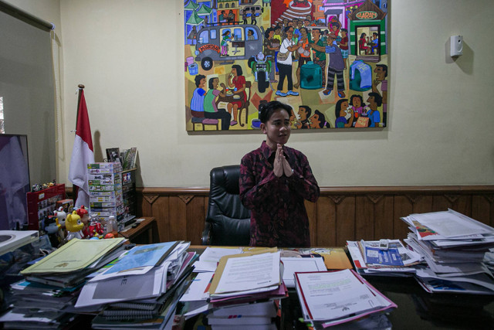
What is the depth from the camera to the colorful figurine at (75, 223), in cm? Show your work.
Edge pixels: (74, 210), (77, 238)
Physical span across the line of sight ≈ 15.7 cm
Apparent span = √((77 - 74)² + (238 - 210)²) = 28 px
Focal length ≈ 260 px
Distance from the camera = focal length × physical span / apparent span = 260 × 15.7 / 28 = 145.8 cm
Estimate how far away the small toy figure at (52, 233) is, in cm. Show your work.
Edge pixels: (46, 216), (59, 245)
Physical span across the line of sight ≈ 17.8 cm
Apparent span = √((59 - 46)² + (245 - 216)²) = 32 px
Distance from the camera = focal length × physical span / apparent span = 260 × 17.8 / 32 = 144.6 cm
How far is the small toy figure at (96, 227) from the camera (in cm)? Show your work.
Edge pixels: (96, 214), (96, 236)
Physical span across the line of sight ≈ 13.8 cm
Apparent span = 236 - 214 = 22 px
Distance from the camera = focal length × physical span / apparent span = 260 × 13.8 / 22 = 163.1 cm
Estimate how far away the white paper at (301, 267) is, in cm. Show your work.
Edge pixels: (283, 269), (327, 269)
Physical span across the line of sight ≈ 17.6 cm
Apparent span = 327 - 283 = 44 px
Distance from the camera = focal length × physical span / apparent span = 260 × 17.6 / 44 = 104.0 cm
